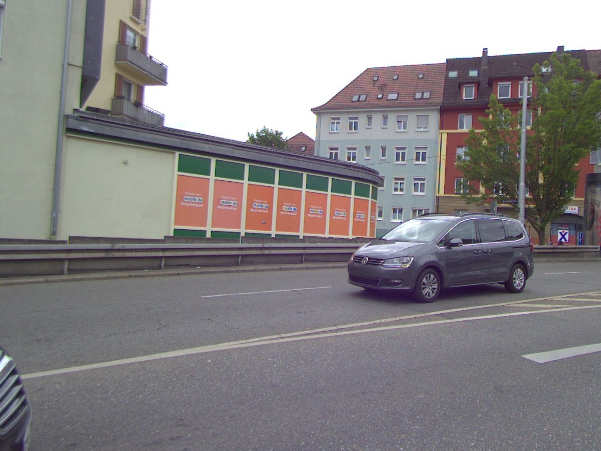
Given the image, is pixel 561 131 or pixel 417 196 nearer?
pixel 561 131

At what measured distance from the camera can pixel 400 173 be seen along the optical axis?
4554cm

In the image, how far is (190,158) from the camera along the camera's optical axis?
13252 mm

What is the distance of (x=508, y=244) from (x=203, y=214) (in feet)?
29.2

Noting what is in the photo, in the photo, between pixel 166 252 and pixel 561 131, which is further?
pixel 561 131

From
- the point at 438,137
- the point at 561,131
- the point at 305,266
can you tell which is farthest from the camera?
the point at 438,137

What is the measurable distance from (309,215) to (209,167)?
4095 mm

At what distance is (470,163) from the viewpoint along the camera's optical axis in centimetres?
2352

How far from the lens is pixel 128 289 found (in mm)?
8126

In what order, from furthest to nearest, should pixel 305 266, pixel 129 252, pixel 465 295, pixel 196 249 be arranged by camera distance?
pixel 305 266
pixel 196 249
pixel 129 252
pixel 465 295

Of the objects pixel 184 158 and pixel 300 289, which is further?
pixel 184 158

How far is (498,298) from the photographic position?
7864 mm

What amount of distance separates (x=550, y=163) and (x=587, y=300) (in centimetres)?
1553

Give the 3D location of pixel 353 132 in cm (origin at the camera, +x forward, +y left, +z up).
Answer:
(4738, -604, 1012)

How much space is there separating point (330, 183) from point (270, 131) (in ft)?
115

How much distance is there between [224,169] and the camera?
13.9 m

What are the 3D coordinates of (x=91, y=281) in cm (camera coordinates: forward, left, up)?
(899, 428, -110)

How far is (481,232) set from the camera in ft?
32.5

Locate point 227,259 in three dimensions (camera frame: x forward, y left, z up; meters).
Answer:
(12.05, 2.05, -0.91)

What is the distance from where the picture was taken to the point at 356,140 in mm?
47204

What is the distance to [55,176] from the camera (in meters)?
11.3

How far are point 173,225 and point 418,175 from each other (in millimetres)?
36571

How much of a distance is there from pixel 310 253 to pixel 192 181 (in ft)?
14.0
